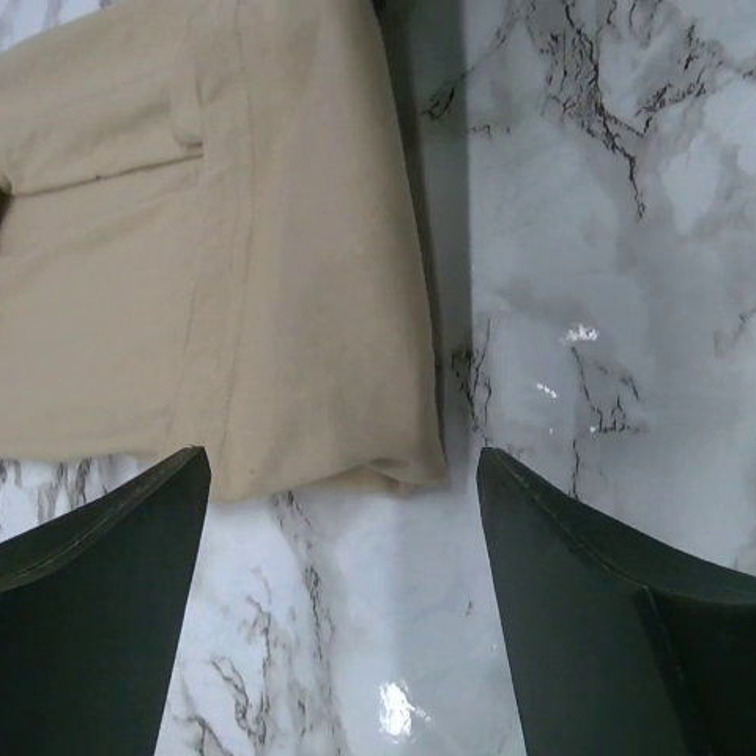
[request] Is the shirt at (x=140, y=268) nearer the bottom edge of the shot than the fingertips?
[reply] No
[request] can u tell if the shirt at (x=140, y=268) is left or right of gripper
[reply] Left
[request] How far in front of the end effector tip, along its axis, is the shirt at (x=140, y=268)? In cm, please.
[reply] 13.4 cm
